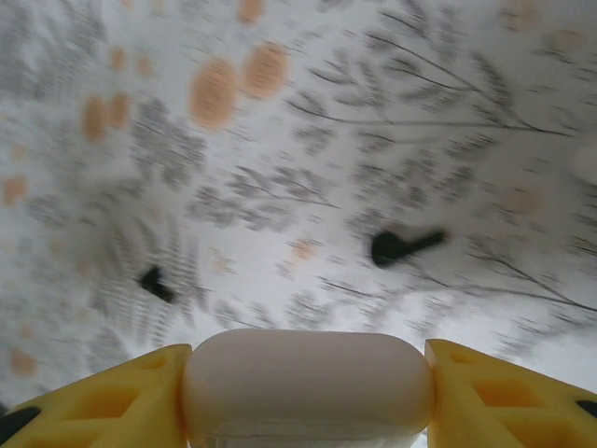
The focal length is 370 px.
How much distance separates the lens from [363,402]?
7.1 cm

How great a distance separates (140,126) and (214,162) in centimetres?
8.5

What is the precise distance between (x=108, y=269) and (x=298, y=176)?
8.01 inches

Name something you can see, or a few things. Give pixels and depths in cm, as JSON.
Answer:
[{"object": "charging case", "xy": [308, 385], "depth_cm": 7.1}]

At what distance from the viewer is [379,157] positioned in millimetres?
161

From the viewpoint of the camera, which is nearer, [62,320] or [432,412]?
[432,412]

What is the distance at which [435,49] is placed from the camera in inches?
5.71

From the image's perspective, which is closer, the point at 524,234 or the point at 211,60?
the point at 524,234

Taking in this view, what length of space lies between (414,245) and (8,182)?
0.483 m

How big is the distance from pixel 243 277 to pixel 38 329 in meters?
0.321

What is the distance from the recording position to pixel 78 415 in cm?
6.7

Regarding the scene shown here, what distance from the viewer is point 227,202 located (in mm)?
216

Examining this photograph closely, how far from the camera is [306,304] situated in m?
0.186

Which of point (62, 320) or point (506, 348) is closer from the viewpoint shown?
point (506, 348)

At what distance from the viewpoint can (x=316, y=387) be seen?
7.1cm

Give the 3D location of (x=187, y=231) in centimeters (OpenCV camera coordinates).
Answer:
(-7.5, 0.5, 23.9)

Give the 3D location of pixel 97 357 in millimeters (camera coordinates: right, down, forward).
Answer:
(-179, 118, 317)

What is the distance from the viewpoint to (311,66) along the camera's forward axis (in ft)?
0.586
